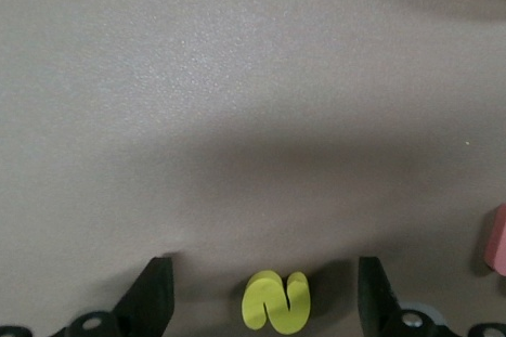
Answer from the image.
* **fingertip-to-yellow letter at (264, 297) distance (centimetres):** 1.5
